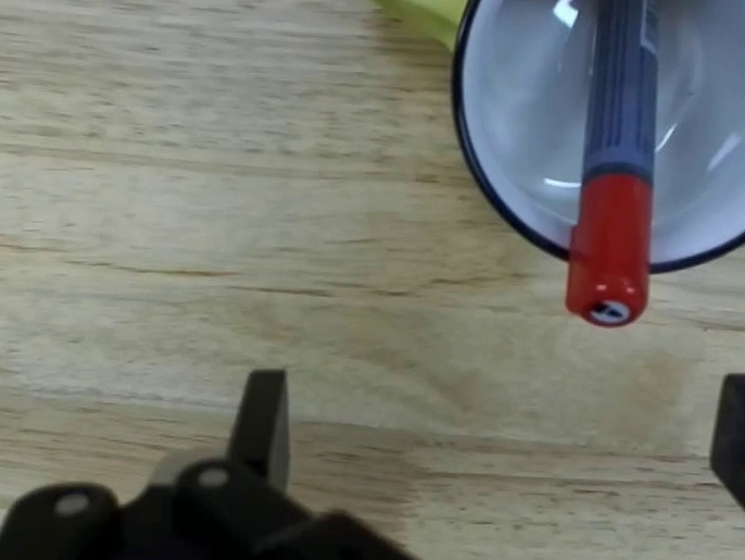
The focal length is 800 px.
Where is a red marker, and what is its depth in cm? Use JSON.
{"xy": [610, 237], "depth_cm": 18.9}
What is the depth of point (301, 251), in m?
0.295
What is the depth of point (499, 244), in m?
0.291
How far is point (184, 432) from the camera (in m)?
0.317
